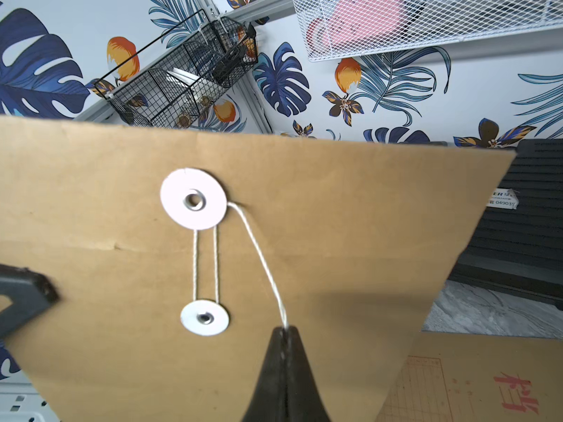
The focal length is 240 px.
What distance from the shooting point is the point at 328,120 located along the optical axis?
73.9cm

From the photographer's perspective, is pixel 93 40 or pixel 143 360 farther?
pixel 93 40

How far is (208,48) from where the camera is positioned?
0.678 meters

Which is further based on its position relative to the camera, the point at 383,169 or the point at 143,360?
the point at 143,360

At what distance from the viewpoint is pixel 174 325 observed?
0.129 meters

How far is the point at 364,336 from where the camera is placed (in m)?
0.128

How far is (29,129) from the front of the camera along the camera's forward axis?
0.088m

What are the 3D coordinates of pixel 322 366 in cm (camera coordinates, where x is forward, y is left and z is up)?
(14.3, -2.5, -8.7)

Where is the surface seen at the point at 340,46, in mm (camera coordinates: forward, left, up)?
(399, -103, 264)

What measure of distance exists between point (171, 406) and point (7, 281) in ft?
0.405

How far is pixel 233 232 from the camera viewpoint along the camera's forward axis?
100mm

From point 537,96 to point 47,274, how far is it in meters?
0.670

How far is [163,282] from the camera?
0.376ft

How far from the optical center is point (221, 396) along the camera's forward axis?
159 mm

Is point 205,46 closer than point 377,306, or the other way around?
point 377,306

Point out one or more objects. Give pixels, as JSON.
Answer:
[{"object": "white string", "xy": [260, 255]}]

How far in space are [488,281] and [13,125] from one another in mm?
516

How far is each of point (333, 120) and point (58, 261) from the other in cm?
72.7
